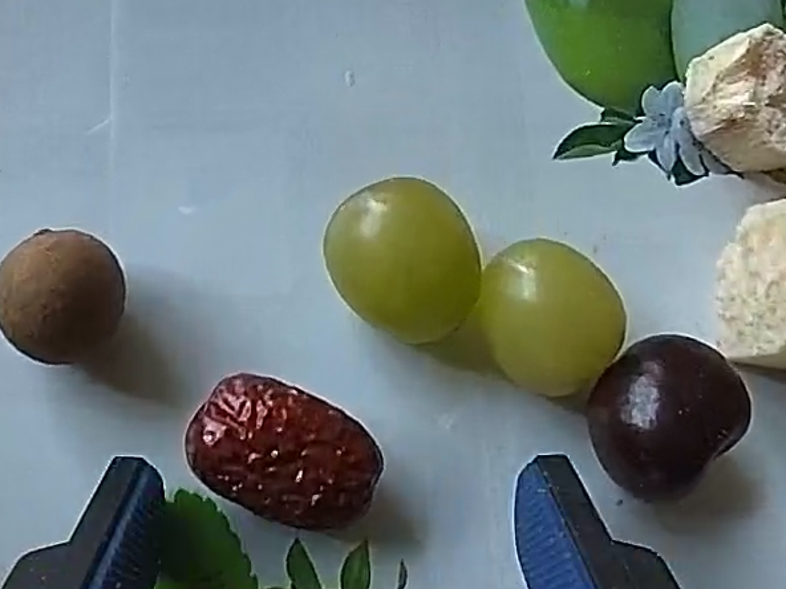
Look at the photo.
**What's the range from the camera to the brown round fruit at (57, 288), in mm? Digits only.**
116

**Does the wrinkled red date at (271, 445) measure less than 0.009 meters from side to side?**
no

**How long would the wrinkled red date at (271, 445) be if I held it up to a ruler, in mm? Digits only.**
29

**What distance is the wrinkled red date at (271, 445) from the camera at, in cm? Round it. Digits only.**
11

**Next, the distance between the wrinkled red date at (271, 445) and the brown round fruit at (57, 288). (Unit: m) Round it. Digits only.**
0.04

